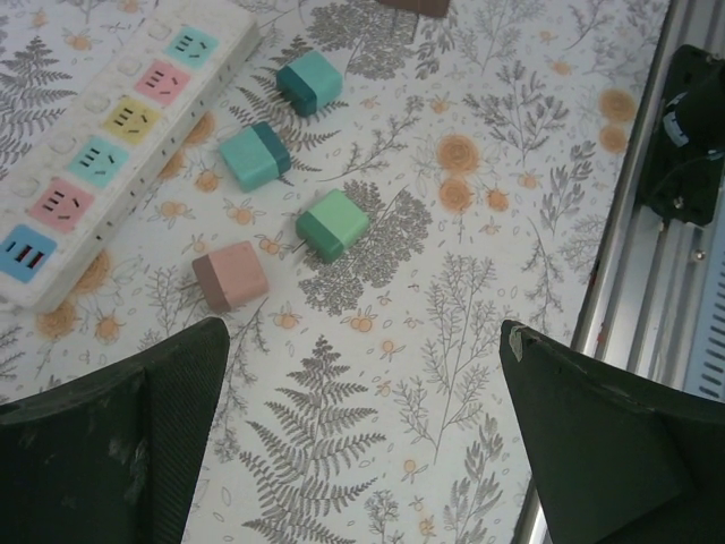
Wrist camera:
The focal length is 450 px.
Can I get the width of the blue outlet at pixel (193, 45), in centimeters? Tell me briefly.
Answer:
I'd say 3.3cm.
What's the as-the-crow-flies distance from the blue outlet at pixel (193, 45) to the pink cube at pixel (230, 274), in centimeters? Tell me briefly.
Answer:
roughly 20.4cm
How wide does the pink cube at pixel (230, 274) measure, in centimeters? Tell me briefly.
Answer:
Roughly 4.4cm.
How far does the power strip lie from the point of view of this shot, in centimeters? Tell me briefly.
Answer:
That's 32.8cm.
